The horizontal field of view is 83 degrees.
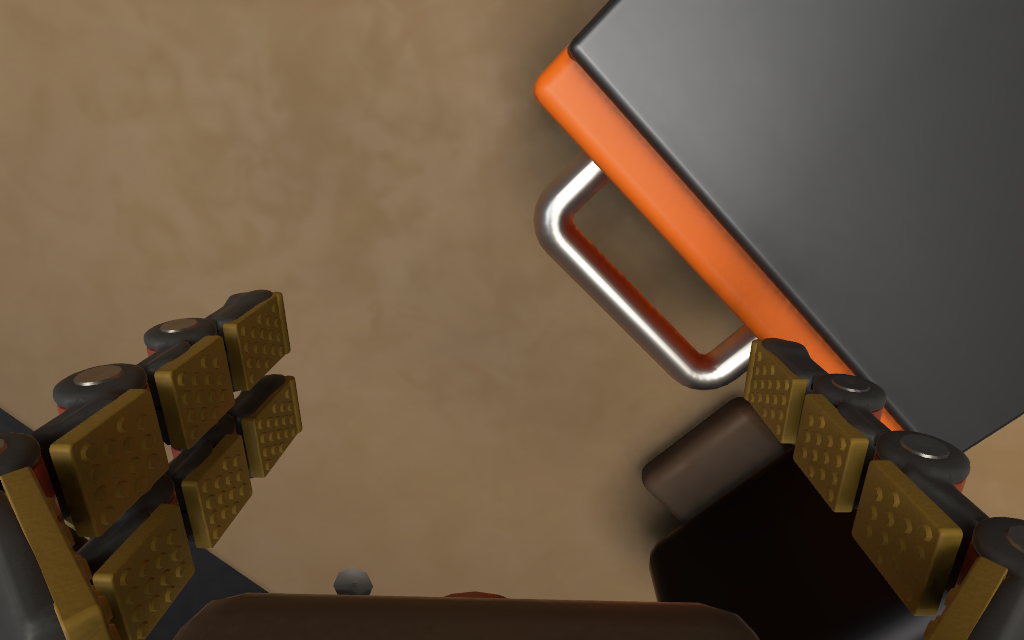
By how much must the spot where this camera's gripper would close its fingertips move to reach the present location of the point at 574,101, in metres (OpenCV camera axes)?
(0.016, -0.074, -0.006)

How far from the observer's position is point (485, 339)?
1.087 feet

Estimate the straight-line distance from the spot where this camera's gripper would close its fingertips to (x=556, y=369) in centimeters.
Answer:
17.1

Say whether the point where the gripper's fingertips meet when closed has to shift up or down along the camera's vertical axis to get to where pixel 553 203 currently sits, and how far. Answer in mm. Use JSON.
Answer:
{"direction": "up", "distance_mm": 58}

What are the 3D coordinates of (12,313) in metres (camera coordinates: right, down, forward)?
(-0.287, -0.004, 0.335)

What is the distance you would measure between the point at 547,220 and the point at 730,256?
2.92 inches

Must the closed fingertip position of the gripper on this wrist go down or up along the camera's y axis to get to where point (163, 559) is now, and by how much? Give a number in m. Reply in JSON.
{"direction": "down", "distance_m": 0.033}

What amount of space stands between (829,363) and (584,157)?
0.111 m

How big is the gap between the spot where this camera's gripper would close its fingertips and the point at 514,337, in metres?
0.162

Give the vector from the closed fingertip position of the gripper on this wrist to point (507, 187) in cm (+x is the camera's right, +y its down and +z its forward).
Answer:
(-0.4, -8.1, 13.2)

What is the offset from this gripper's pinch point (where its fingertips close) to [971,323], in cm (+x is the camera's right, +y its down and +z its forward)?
(13.4, -1.2, 0.4)

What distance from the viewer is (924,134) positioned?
15.4 centimetres

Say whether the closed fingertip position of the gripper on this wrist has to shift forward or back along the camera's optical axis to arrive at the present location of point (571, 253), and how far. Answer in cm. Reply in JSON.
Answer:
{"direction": "forward", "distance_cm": 6.1}

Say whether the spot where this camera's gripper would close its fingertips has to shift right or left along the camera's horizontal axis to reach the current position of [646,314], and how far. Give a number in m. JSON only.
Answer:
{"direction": "right", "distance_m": 0.054}

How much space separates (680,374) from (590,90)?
13.3 cm

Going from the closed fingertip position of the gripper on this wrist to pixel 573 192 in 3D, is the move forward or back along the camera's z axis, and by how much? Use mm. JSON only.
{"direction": "forward", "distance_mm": 53}

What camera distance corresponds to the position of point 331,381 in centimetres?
34.4

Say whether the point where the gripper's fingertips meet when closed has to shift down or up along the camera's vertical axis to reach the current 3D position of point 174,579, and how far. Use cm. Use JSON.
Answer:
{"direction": "down", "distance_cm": 3.9}

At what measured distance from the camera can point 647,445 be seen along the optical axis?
35.3cm

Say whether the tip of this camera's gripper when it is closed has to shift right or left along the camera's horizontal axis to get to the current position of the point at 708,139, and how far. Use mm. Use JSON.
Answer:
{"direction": "right", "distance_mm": 51}
